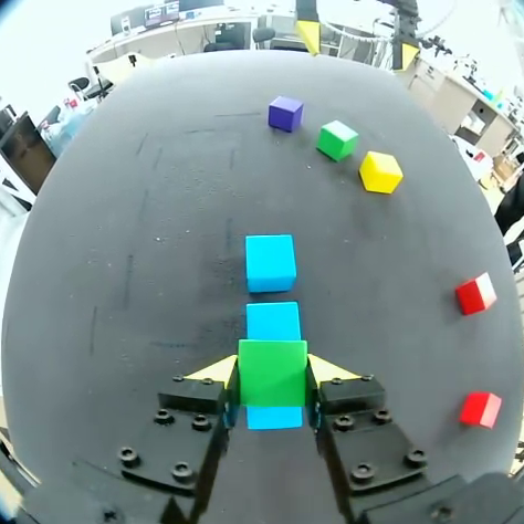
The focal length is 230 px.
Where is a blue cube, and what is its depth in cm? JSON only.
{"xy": [272, 273], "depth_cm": 14.3}
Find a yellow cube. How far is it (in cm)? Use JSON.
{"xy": [379, 170], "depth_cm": 18.6}
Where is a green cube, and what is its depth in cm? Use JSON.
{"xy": [272, 365], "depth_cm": 10.0}
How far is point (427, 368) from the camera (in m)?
0.152
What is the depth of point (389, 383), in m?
0.148
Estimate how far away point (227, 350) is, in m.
0.152
